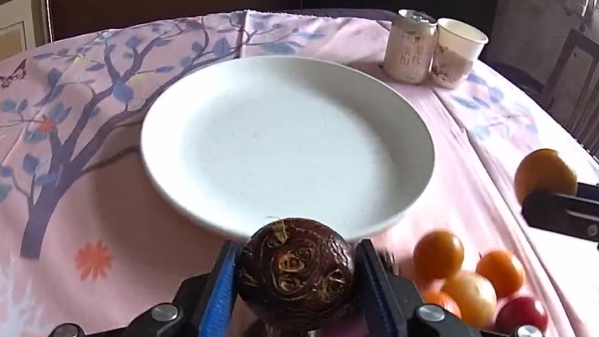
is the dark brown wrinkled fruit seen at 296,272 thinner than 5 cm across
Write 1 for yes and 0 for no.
1

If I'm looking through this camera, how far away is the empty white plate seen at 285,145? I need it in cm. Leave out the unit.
30.9

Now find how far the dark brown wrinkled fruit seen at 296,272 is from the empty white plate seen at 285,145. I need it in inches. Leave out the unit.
8.3

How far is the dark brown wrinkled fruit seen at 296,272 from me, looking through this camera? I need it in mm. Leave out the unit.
104

